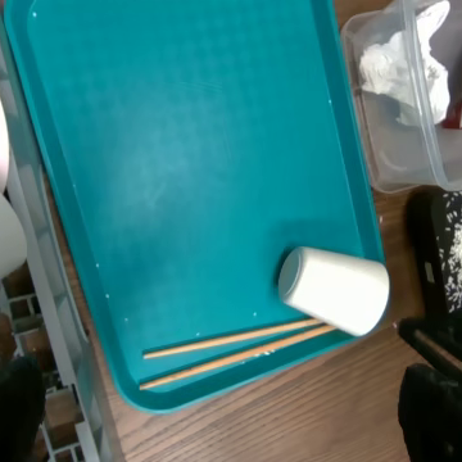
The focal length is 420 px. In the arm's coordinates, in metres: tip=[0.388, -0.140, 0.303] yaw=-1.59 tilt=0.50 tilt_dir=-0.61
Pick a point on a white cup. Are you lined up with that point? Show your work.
White cup: at (334, 284)
Where the gripper would land: (127, 252)
Offset right in the picture ≈ 0.181 m
Offset up in the picture ≈ -0.027 m
Picture right, in the arm's axes = (cos(yaw), sin(yaw)) = (cos(-1.59), sin(-1.59)) = (-0.019, -1.000)
Picture up, in the arm's axes = (-sin(yaw), cos(yaw)) = (1.000, -0.019)
Move = offset right · picture right + offset up · picture up = 0.181 · (-0.019, -1.000) + (-0.027) · (1.000, -0.019) = (-0.030, -0.180) m
New position = tip + move = (0.388, -0.140) + (-0.030, -0.180) = (0.358, -0.320) m
Distance to move = √((-0.030)² + (-0.180)²) = 0.182 m
Lined up (within 0.02 m)? 0.182 ≥ 0.02, so no
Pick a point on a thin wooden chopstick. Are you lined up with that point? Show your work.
Thin wooden chopstick: at (312, 334)
Where the gripper would land: (127, 252)
Offset right in the picture ≈ 0.192 m
Offset up in the picture ≈ -0.090 m
Picture right, in the arm's axes = (cos(yaw), sin(yaw)) = (cos(-1.59), sin(-1.59)) = (-0.019, -1.000)
Picture up, in the arm's axes = (-sin(yaw), cos(yaw)) = (1.000, -0.019)
Move = offset right · picture right + offset up · picture up = 0.192 · (-0.019, -1.000) + (-0.090) · (1.000, -0.019) = (-0.094, -0.190) m
New position = tip + move = (0.388, -0.140) + (-0.094, -0.190) = (0.294, -0.330) m
Distance to move = √((-0.094)² + (-0.190)²) = 0.212 m
Lined up (within 0.02 m)? 0.212 ≥ 0.02, so no
